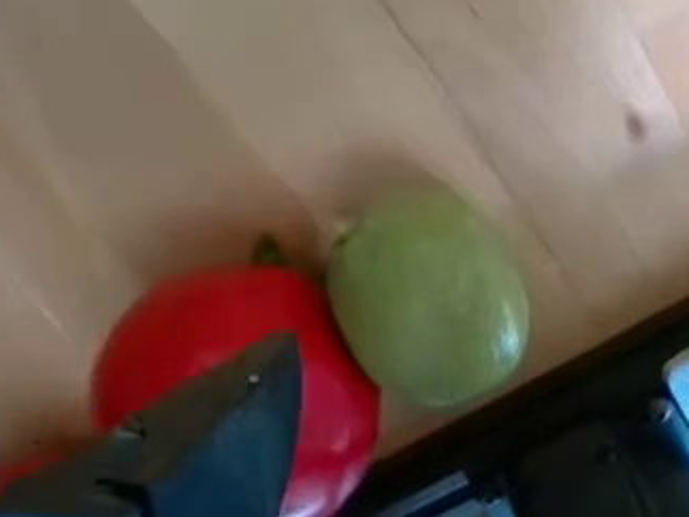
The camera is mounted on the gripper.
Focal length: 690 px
The gap between the jaw tips and the lime at (431,298) is about 1.7 inches.
